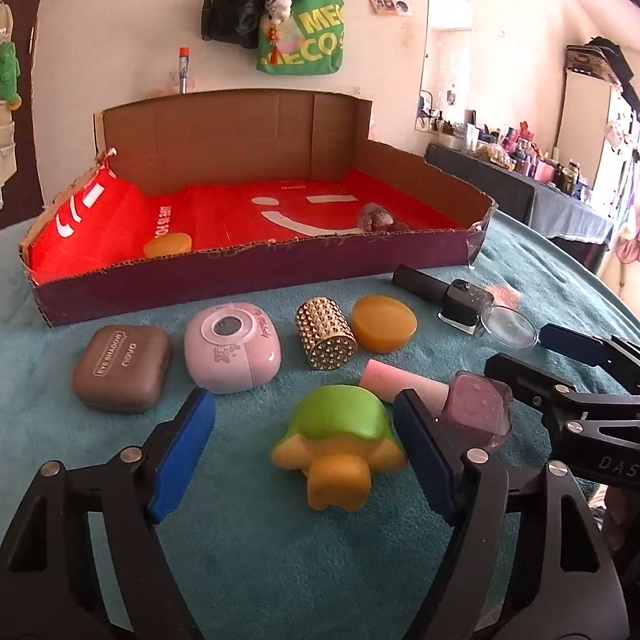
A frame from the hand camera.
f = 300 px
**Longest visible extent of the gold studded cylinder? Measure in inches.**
About 1.5 in

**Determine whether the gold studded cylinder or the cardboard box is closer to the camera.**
The gold studded cylinder

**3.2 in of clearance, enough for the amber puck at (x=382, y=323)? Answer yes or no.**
Yes

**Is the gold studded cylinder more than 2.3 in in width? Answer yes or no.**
No

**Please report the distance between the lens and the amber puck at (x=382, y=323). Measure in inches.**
About 6.3 in

